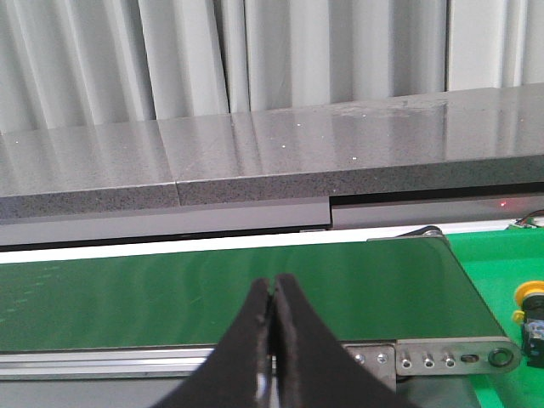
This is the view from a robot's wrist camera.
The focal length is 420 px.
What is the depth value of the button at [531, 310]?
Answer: 36.1cm
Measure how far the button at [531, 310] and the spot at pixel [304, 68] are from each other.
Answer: 93.3cm
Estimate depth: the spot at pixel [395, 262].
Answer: 38.6cm
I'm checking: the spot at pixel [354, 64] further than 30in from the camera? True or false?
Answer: true
